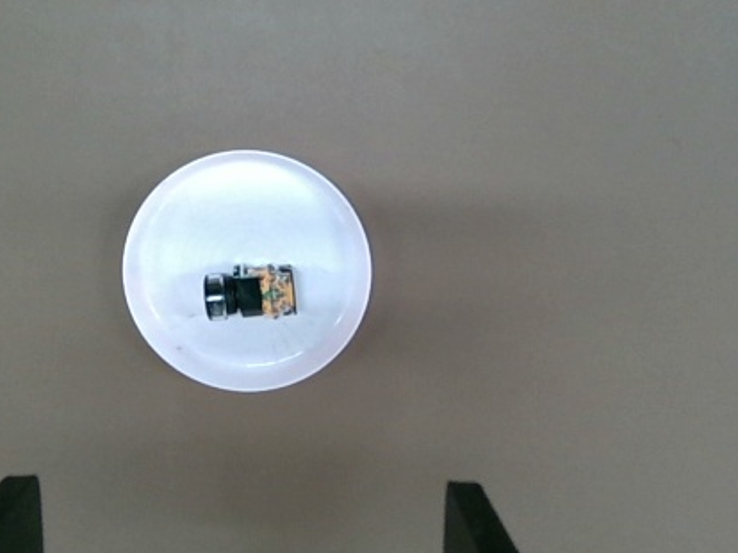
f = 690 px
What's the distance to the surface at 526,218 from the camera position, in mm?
Roughly 539mm.
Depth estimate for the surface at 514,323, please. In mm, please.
Roughly 559mm.
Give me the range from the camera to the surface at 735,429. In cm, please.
Roughly 60.2cm.
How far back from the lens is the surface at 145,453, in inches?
Roughly 21.8in.
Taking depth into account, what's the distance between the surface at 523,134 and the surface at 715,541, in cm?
Roughly 39.0cm.
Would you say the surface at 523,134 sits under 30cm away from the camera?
No.
